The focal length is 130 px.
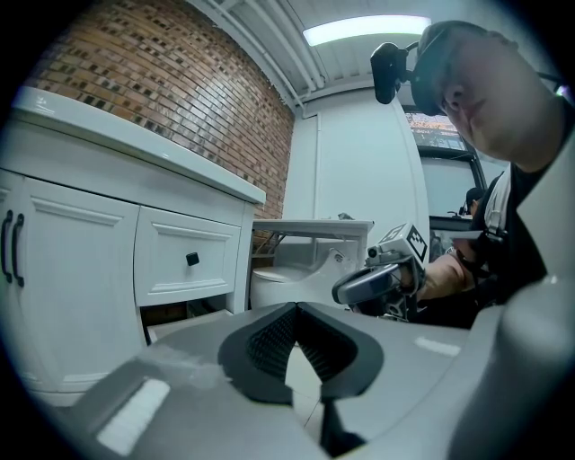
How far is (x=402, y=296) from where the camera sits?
0.558 ft

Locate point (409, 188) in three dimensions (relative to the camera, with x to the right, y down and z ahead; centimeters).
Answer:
(105.2, -38.0, 93.3)

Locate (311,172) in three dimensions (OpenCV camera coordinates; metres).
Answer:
(0.242, -0.657, 1.417)

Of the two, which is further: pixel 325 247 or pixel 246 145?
pixel 325 247

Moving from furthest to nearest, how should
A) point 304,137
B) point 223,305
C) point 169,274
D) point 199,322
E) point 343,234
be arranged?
1. point 304,137
2. point 343,234
3. point 223,305
4. point 199,322
5. point 169,274

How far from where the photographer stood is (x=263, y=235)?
1.21 m

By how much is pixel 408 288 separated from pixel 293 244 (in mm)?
1268

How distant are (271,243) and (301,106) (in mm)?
1986

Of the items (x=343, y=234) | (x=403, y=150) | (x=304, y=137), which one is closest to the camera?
(x=343, y=234)

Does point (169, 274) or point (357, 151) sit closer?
point (169, 274)

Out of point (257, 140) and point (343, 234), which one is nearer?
point (343, 234)

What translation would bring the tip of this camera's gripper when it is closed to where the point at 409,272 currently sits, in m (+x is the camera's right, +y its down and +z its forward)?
(0.179, 0.011, 0.056)

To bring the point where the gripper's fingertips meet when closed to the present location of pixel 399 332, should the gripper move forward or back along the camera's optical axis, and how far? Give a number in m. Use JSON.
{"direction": "back", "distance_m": 0.063}

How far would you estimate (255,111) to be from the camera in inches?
40.78

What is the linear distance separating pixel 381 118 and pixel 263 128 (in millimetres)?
1330

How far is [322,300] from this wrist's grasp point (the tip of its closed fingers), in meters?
0.66

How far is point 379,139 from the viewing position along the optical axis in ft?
3.59

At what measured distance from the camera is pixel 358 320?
0.07m

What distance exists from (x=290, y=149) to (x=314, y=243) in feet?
4.07

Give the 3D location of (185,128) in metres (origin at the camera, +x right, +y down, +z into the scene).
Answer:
(-0.615, -0.609, 0.571)

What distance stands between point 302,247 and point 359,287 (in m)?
1.22

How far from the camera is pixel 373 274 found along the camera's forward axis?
17.2 cm

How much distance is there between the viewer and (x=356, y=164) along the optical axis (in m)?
1.19

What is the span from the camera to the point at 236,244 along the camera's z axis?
1.410 feet

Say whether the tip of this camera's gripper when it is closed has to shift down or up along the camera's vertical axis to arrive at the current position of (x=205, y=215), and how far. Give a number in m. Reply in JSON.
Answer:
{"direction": "up", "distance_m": 0.098}

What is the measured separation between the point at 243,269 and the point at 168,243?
25.6cm

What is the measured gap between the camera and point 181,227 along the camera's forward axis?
0.920 feet
